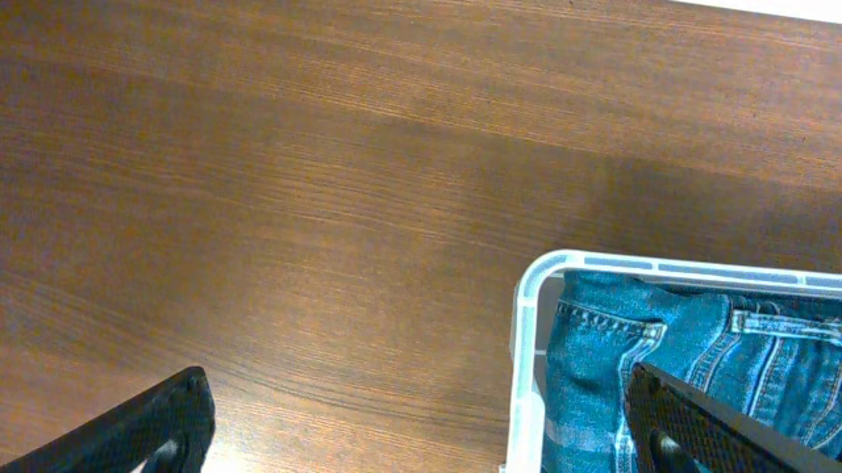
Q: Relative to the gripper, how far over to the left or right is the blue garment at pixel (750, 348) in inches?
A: Seen from the wrist camera, the blue garment at pixel (750, 348) is offset from the fingertips by 8.0 in right.
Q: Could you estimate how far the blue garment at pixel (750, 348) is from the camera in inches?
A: From where the picture was taken, the blue garment at pixel (750, 348) is about 10.3 in away.
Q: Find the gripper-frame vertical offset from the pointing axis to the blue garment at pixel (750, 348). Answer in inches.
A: The up/down offset of the blue garment at pixel (750, 348) from the tool axis, in the gripper's own frame, is 4.1 in down.
